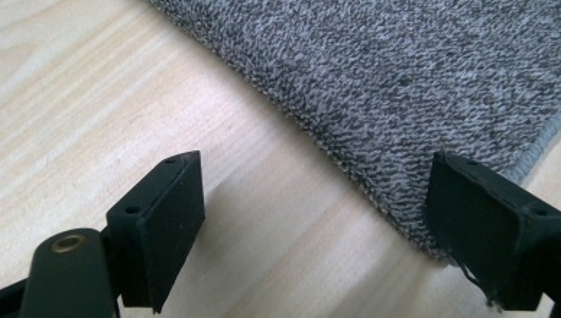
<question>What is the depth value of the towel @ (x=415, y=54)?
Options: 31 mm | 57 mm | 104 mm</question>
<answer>104 mm</answer>
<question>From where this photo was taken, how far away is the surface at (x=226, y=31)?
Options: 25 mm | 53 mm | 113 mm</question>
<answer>113 mm</answer>
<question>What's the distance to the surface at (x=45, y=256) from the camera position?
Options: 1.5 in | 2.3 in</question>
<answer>2.3 in</answer>
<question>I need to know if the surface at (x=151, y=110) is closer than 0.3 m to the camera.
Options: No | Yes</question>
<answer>Yes</answer>
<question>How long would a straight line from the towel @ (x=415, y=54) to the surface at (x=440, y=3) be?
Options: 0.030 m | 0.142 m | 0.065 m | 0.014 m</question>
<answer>0.030 m</answer>
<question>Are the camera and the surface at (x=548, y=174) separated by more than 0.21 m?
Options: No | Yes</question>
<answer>No</answer>
